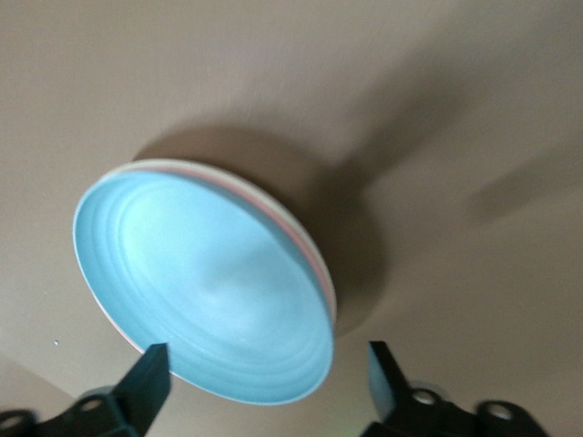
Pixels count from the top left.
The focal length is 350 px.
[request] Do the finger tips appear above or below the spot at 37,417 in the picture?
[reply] above
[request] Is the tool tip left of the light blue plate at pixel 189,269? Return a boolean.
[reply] false
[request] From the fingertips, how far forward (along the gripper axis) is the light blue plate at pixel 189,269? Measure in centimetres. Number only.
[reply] 10.1
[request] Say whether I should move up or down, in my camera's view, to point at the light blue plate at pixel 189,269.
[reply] up
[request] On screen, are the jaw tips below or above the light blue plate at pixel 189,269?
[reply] below
